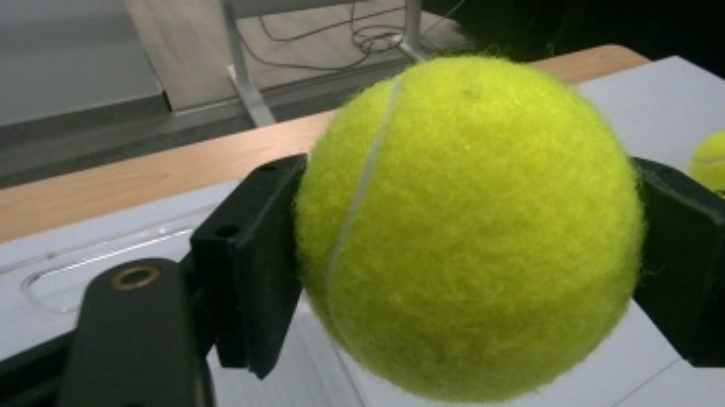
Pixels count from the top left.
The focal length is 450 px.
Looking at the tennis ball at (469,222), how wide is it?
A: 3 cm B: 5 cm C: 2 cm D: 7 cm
D: 7 cm
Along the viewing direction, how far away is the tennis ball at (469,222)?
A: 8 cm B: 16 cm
A: 8 cm
